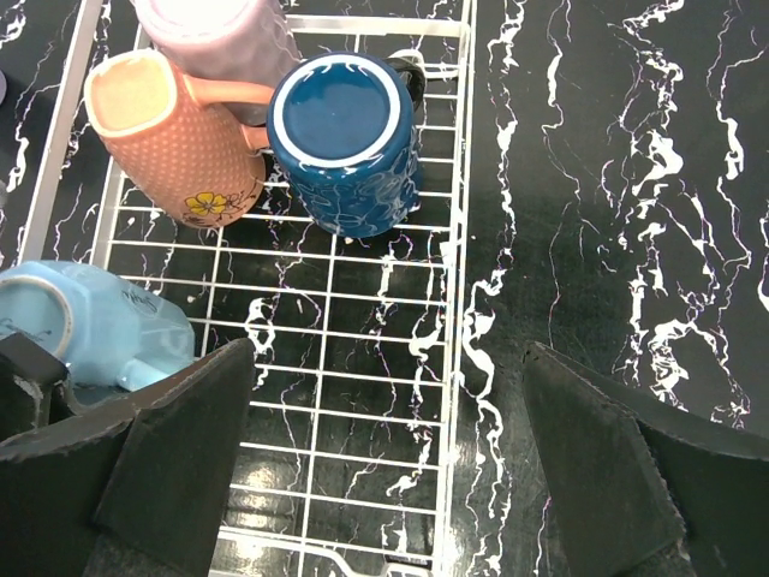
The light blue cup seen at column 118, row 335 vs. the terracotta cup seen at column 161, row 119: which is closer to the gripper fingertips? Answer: light blue cup
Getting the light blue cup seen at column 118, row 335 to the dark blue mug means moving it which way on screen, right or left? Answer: right
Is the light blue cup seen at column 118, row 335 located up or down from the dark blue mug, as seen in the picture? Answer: down
